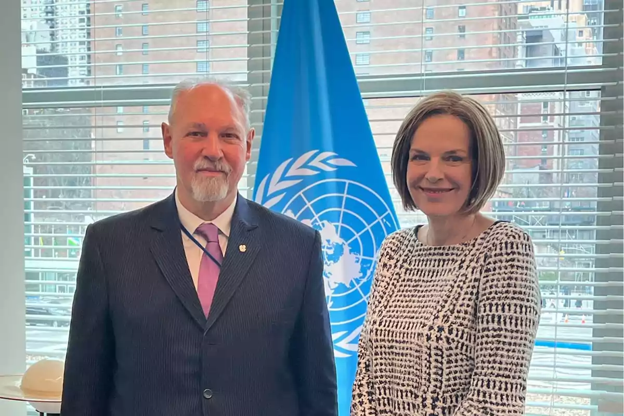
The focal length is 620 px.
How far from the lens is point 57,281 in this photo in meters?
3.05

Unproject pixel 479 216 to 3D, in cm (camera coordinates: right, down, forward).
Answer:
(43, 2, 159)

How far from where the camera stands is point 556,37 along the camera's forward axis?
2531mm

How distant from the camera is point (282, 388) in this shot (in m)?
1.66

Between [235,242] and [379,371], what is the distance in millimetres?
507

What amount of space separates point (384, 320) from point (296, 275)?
11.0 inches

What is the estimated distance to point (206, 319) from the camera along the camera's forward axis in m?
1.59

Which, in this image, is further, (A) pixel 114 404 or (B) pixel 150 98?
(B) pixel 150 98

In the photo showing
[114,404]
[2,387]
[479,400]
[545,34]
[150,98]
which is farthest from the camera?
[150,98]

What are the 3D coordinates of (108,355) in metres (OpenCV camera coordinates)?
(-0.54, 0.39, 1.66)

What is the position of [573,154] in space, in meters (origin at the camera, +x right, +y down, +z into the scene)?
(1.05, -0.21, 2.50)

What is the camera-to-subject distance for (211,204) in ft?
5.63

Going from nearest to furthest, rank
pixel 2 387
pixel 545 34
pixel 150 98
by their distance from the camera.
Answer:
pixel 2 387 → pixel 545 34 → pixel 150 98

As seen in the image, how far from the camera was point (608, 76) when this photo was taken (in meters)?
2.48

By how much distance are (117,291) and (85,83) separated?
5.89ft

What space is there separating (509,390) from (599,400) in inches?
52.8

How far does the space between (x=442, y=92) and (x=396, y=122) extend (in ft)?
3.80

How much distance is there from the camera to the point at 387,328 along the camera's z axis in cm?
155

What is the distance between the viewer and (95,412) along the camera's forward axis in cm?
165

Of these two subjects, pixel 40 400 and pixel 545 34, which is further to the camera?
pixel 545 34

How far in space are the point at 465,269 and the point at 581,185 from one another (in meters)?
1.19

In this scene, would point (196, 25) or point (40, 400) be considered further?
point (196, 25)

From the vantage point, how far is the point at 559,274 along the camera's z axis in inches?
97.9
